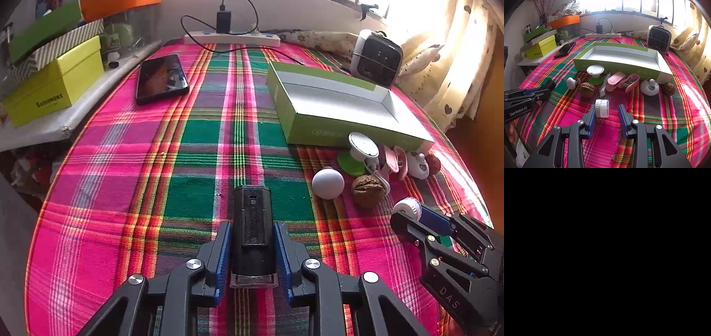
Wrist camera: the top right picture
So how far is the open green box at (620, 56) from the walnut at (587, 90)?
[A] 9.9 cm
[B] 17.1 cm
[C] 29.6 cm

[B]

Judging by the image, how wide do you think the little white jar at (602, 108) is? Report lengths in cm.

1.9 cm

From the white-topped green stand at (595, 73), how far is the little white jar at (602, 108)?
[A] 10.1 cm
[B] 6.6 cm

[B]

